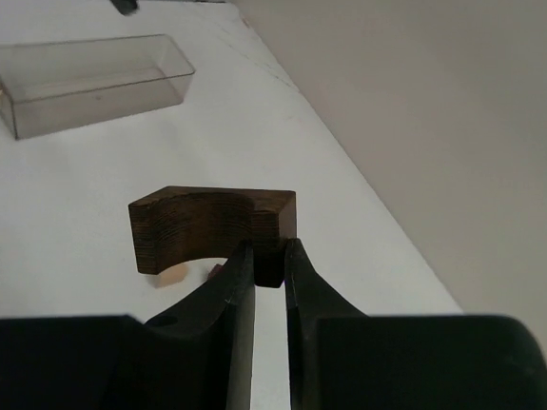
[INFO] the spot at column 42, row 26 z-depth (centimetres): 51
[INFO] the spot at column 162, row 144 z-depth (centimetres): 50
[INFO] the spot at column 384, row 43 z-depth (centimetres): 53
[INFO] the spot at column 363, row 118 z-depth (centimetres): 60
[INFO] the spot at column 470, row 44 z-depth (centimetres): 45
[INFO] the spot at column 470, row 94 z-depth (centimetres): 47
